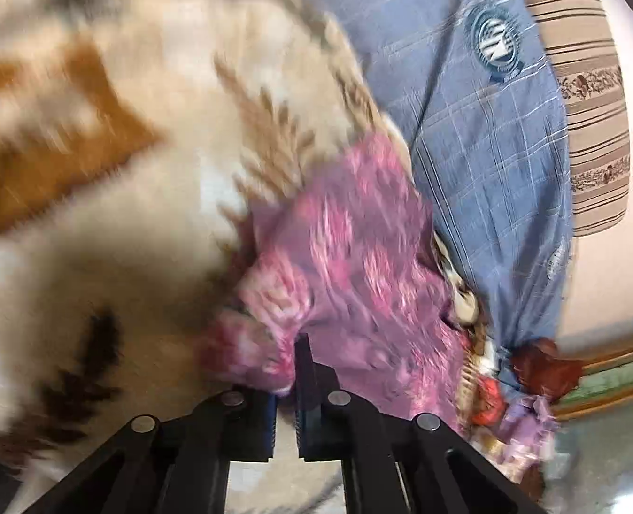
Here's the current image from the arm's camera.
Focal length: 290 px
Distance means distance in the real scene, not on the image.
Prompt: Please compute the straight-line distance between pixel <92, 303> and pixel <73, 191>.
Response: They're about 4.2 cm apart.

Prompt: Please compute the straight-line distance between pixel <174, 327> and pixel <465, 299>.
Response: They're about 64.4 cm apart.

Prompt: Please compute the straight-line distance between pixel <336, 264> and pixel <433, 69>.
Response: They're about 39.9 cm apart.

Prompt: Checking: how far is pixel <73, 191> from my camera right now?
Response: Somewhere near 7.4 cm.

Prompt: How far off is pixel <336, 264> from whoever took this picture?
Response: Estimated at 15.0 cm.

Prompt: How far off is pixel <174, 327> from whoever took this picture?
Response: That's 10.3 cm.

